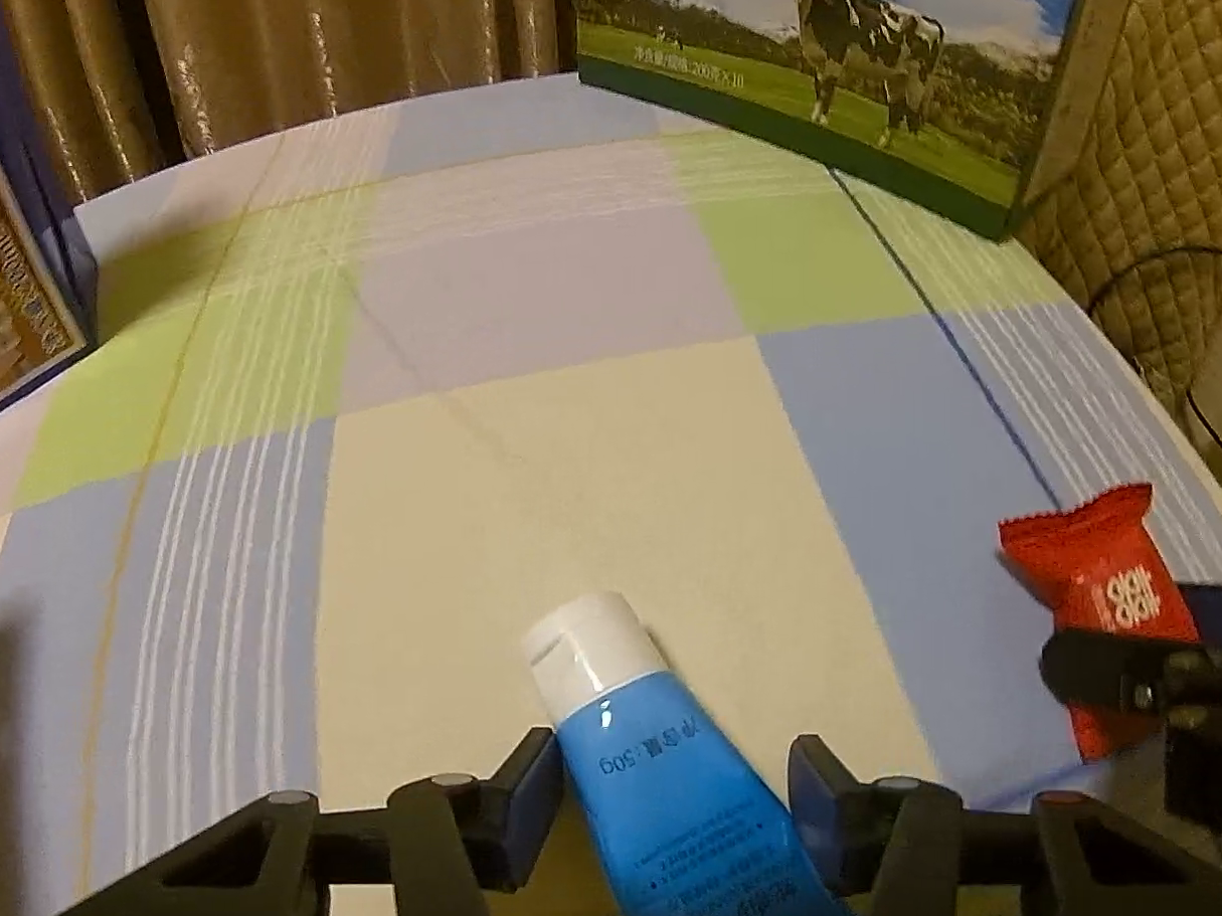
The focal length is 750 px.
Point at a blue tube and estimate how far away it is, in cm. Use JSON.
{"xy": [704, 862], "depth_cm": 13.0}
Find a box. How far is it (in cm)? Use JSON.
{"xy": [938, 67], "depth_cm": 25.7}
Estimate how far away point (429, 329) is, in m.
0.255
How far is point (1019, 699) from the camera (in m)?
0.183
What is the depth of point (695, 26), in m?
0.316
